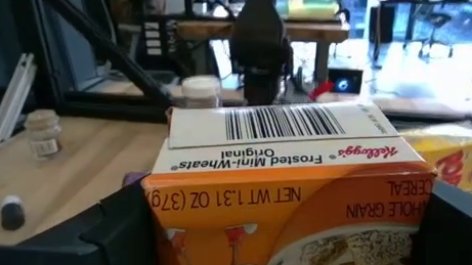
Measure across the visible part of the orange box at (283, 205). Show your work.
Actual size ≈ 6.6 cm
Edge pixels: (151, 205), (425, 205)
Apparent size = 425 - 151 = 274 px
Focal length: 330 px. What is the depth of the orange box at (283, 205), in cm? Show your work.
Depth = focal length · actual size / apparent size = 330 · 6.6 / 274 = 7.9 cm
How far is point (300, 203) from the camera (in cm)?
7.7
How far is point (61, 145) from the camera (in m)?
0.47
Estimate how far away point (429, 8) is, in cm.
373.6
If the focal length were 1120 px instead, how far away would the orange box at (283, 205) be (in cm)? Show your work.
Depth = focal length · actual size / apparent size = 1120 · 6.6 / 274 = 27.0 cm
